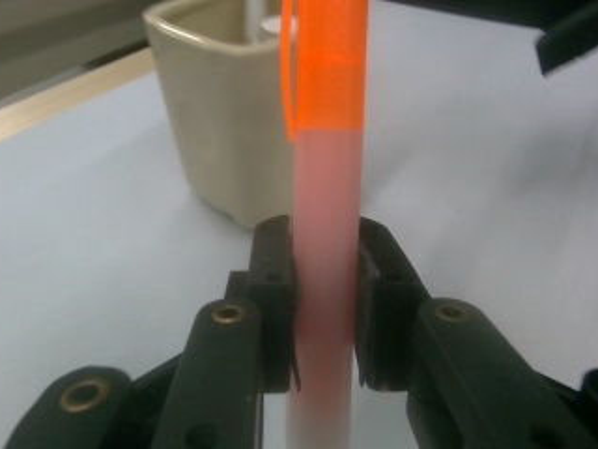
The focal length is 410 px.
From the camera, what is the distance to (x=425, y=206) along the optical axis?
252 mm

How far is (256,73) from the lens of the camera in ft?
0.526

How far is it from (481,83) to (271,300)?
0.362 metres

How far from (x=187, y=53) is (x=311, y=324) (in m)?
0.134

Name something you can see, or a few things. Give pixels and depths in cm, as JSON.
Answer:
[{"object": "orange pen", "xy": [326, 188], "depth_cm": 7.7}]

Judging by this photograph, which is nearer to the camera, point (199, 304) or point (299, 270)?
point (299, 270)

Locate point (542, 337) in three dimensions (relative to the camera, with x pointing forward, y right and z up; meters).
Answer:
(0.190, 0.111, -0.052)

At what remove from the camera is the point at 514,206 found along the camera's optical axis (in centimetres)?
25.1

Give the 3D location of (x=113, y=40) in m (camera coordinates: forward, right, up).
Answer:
(1.534, -0.723, 0.716)

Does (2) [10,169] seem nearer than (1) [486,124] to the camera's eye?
Yes

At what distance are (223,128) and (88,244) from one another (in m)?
0.115

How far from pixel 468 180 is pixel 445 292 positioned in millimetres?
96

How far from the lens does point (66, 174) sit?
276 millimetres

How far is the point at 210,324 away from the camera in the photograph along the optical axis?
6.7cm

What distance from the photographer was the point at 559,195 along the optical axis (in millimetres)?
258

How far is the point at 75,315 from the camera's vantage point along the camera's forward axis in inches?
7.77

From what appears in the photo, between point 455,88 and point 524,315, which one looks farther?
point 455,88

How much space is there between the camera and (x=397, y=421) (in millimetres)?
163
